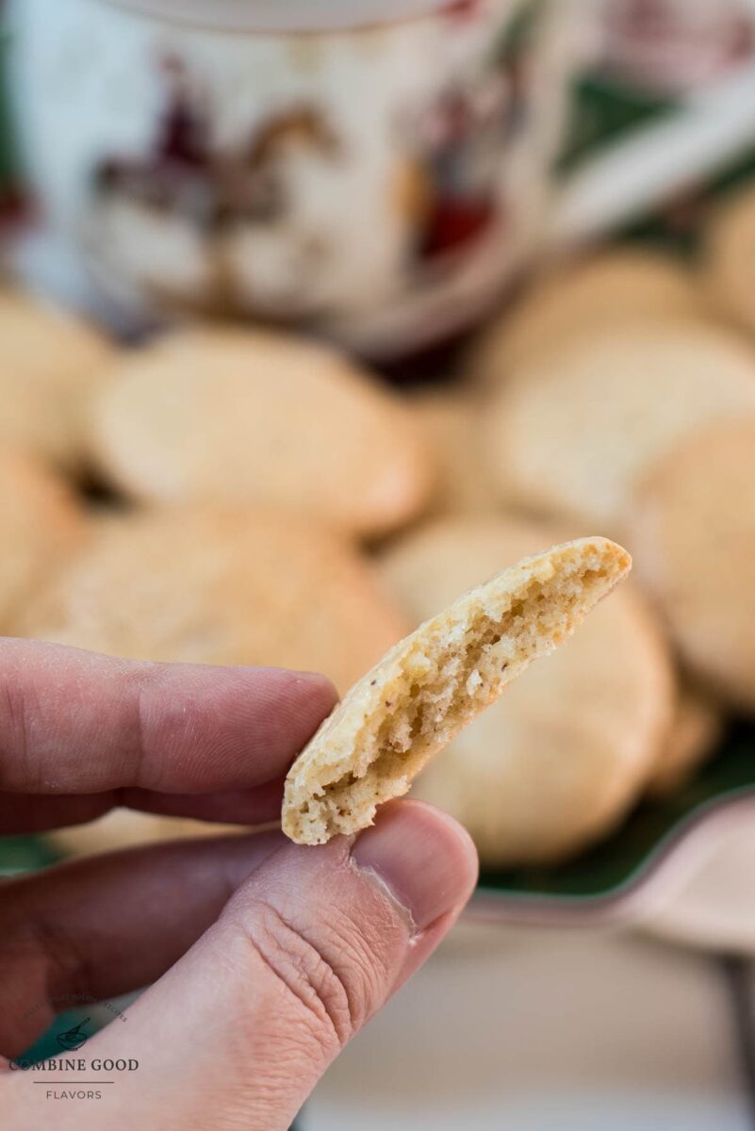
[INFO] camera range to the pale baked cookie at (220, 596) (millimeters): 294
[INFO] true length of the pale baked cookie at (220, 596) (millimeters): 60
